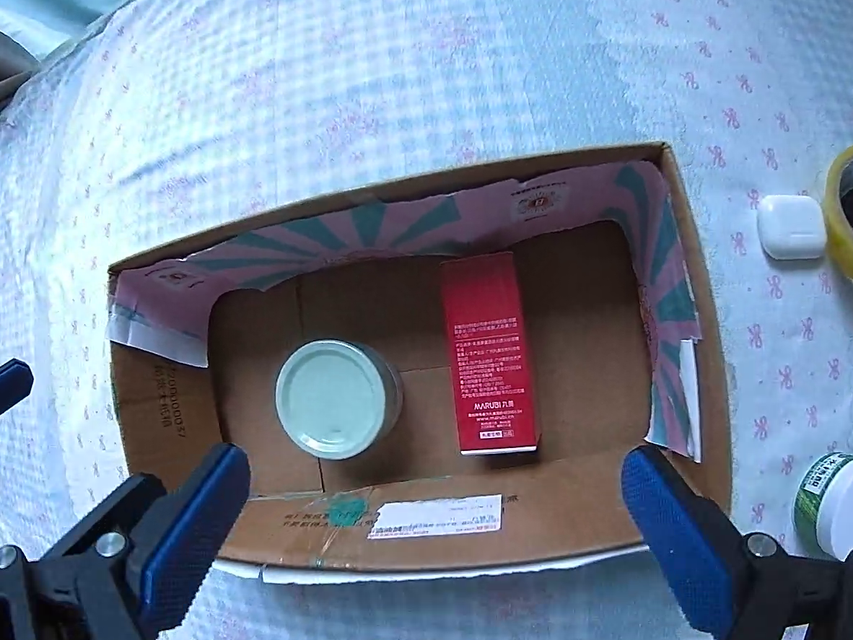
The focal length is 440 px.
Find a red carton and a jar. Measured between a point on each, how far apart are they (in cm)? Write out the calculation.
Red carton: at (491, 350), depth ≈ 22.8 cm
Jar: at (335, 397), depth ≈ 24.7 cm
Offset in the image plane ≈ 9.0 cm
Depth offset = 24.7 - 22.8 = 1.9 cm
Total distance = √(offset in the image plane² + depth offset²) = √(9.0² + 1.9²) = 9.2 cm
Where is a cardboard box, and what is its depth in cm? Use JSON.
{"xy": [680, 330], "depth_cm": 17.8}
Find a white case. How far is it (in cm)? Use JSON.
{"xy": [792, 228], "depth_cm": 21.4}
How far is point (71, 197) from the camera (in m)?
0.375
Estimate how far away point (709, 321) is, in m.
0.154
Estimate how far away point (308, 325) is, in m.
0.290
